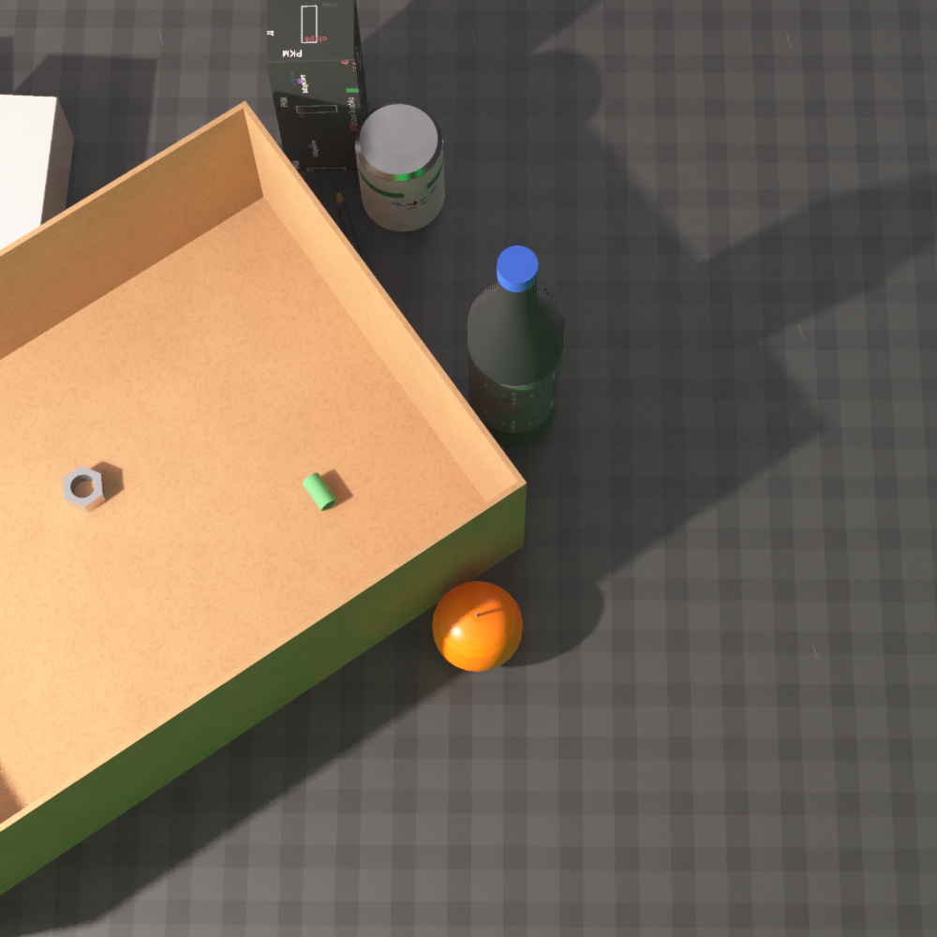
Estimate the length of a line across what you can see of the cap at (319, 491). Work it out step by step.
Real size ≈ 3.2 cm
Endpoints: (308, 476), (330, 506)
Size in pixels = √((330 − 308)² + (506 − 476)²) = 37 px
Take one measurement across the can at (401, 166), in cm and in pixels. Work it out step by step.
Real size ≈ 7.2 cm
Endpoints: (358, 169), (443, 165)
Size in pixels = √((443 − 358)² + (169 − 165)²) = 85 px
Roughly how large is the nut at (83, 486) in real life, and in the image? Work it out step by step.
Real size ≈ 4.0 cm
Endpoints: (82, 466), (86, 511)
Size in pixels = √((86 − 82)² + (511 − 466)²) = 45 px
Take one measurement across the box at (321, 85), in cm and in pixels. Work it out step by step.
Real size ≈ 8.1 cm
Endpoints: (271, 85), (364, 85)
Size in pixels = 364 − 271 = 93 px
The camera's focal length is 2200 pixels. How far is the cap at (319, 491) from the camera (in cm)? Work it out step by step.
Depth = focal length × real size / size in pixels = 2200 × 3.2 / 37 = 190.3 cm
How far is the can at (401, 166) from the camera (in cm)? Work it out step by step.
Depth = focal length × real size / size in pixels = 2200 × 7.2 / 85 = 186.4 cm
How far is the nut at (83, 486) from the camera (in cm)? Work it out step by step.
Depth = focal length × real size / size in pixels = 2200 × 4.0 / 45 = 195.6 cm
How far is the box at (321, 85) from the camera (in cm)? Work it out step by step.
Depth = focal length × real size / size in pixels = 2200 × 8.1 / 93 = 191.6 cm
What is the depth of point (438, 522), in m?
1.853
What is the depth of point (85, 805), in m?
1.690
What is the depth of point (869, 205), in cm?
194.5
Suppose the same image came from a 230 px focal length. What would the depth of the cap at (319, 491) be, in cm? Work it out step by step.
Depth = focal length × real size / size in pixels = 230 × 3.2 / 37 = 19.9 cm
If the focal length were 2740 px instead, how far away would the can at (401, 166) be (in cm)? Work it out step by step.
Depth = focal length × real size / size in pixels = 2740 × 7.2 / 85 = 232.1 cm
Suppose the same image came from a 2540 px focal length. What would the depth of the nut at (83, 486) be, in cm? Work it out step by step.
Depth = focal length × real size / size in pixels = 2540 × 4.0 / 45 = 225.8 cm
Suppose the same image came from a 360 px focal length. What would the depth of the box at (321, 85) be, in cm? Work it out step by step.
Depth = focal length × real size / size in pixels = 360 × 8.1 / 93 = 31.4 cm
